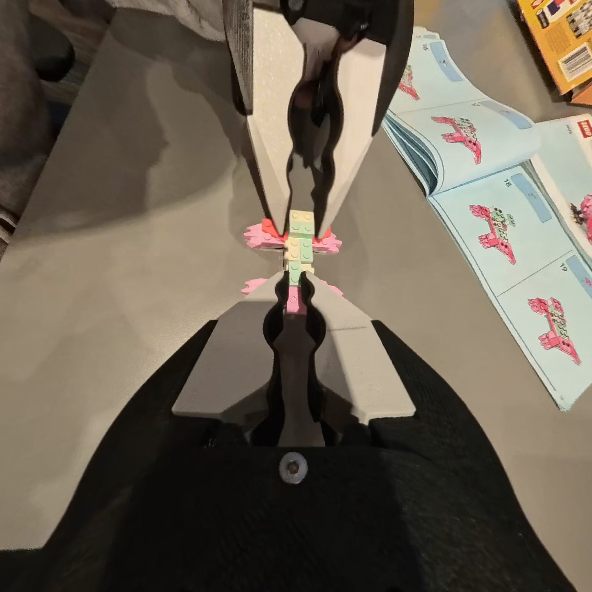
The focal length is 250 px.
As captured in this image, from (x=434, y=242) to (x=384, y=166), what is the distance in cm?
7.9

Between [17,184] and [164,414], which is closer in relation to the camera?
[164,414]

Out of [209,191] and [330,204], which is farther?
[209,191]

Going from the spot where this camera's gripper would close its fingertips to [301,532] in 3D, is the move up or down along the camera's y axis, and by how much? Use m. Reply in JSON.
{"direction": "down", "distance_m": 0.054}

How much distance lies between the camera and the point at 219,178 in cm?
18.2

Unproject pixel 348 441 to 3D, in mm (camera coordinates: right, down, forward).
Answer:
(12, 34, 58)

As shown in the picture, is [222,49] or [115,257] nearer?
[115,257]

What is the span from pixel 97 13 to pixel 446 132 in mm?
323

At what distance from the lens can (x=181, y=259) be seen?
161 millimetres

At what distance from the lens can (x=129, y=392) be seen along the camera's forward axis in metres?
0.14

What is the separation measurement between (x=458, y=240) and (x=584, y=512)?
0.21 metres

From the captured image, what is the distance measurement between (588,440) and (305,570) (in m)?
0.28

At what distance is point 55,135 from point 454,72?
15.08 inches

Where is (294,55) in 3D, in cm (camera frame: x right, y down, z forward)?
(-0.1, -11.8, 12.1)

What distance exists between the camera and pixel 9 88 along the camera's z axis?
0.15 metres

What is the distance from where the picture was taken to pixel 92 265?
0.15 meters

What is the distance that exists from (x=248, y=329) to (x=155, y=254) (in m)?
0.10

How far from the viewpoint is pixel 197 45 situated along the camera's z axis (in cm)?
20.9

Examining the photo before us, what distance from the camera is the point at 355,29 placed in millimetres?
125

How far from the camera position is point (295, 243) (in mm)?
157

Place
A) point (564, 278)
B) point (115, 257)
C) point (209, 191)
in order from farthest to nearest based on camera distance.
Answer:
point (564, 278)
point (209, 191)
point (115, 257)

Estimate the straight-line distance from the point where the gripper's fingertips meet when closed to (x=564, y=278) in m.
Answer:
0.26

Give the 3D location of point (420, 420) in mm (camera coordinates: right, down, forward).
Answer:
(31, 31, 63)

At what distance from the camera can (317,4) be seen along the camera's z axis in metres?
0.12

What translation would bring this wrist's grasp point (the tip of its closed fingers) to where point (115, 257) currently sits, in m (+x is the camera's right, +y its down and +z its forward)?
(-0.111, -0.010, 0.000)

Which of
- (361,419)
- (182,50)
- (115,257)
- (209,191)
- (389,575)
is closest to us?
(389,575)

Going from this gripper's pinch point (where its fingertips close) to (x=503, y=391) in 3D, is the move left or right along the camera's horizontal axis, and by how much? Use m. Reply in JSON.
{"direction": "right", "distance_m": 0.154}
